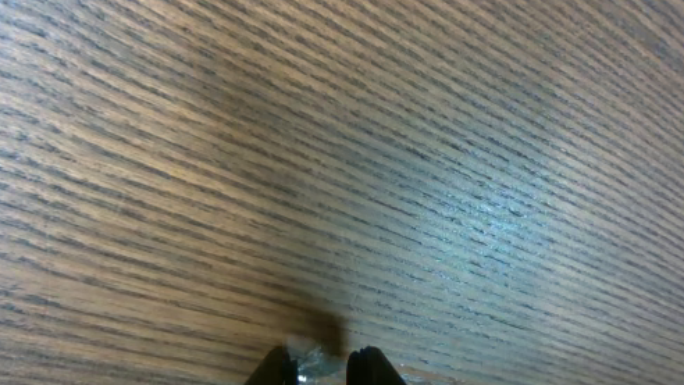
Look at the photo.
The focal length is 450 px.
In camera coordinates, the spot at 214,60 has a depth of 7.4 cm.
In this image, the depth of the spot at 576,266 is roughly 11.6 cm.
Depth comparison of the spot at 82,139 and the spot at 620,323: the farther is the spot at 620,323.
The z-distance from the camera to the spot at 332,70 is 8.0 cm.
The depth at the spot at 218,243 is 8.4 cm.
The camera sees the spot at 14,364 at a depth of 7.8 cm.
